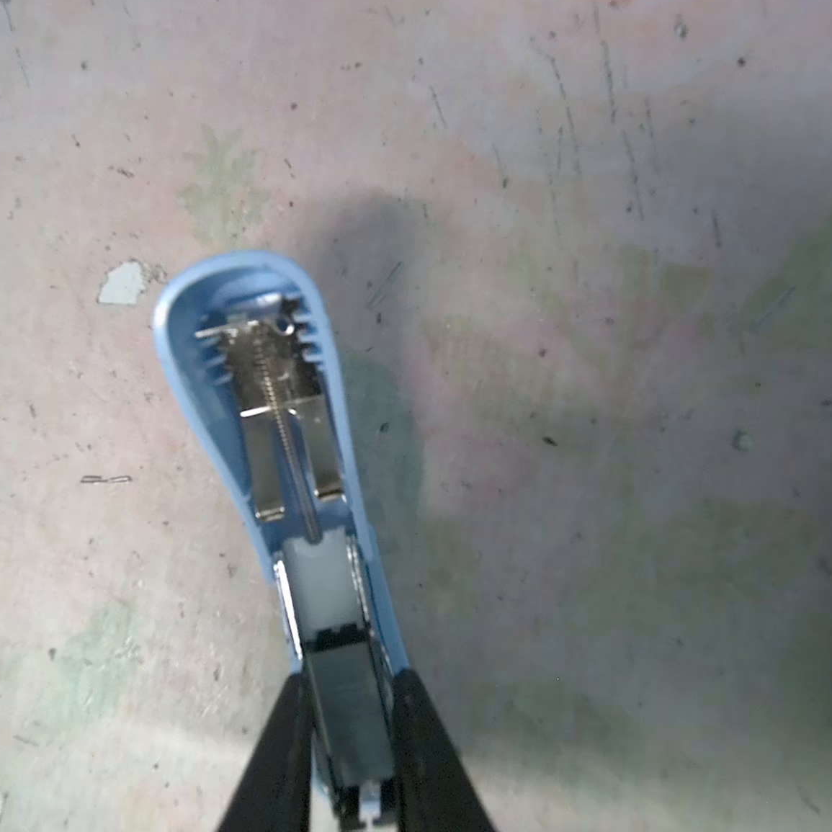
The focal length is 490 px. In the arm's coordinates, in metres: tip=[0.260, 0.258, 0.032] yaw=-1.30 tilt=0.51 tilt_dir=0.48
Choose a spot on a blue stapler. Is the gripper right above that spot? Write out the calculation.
Blue stapler: pixel (351, 707)
Where the gripper would land: (340, 698)
Gap right in the image ≈ 0.002 m
Gap up in the image ≈ 0.000 m
Image right, in the arm's axes = (cos(yaw), sin(yaw)) = (cos(-1.30), sin(-1.30)) = (0.267, -0.964)
Image up, in the arm's axes = (-sin(yaw), cos(yaw)) = (0.964, 0.267)
Move = gap right × image right + gap up × image up = 0.002 × (0.267, -0.964) + 0.000 × (0.964, 0.267) = (0.001, -0.002) m
New position = tip + move = (0.260, 0.258) + (0.001, -0.002) = (0.261, 0.256) m
Length of the move = √(0.001² + (-0.002)²) = 0.002 m
Lined up (within 0.02 m)? 0.002 < 0.02, so yes
